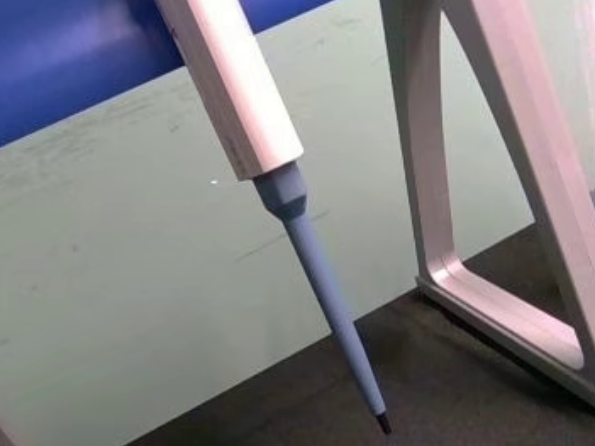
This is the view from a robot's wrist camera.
| the spot at pixel 485,236 depth estimate | 835 millimeters |
| the spot at pixel 122,109 z-depth | 639 millimeters |
| depth at the spot at pixel 216,156 | 687 millimeters |
| the spot at pixel 168,105 range from camera | 655 millimeters |
| more remote of the spot at pixel 234,107 and the spot at pixel 348,104 | the spot at pixel 348,104 |
| the spot at pixel 485,356 depth from viewpoint | 361 millimeters |
| the spot at pixel 485,236 / the spot at pixel 216,156 distance | 355 millimeters |
| distance the spot at pixel 122,109 to the spot at pixel 485,356 | 426 millimeters |
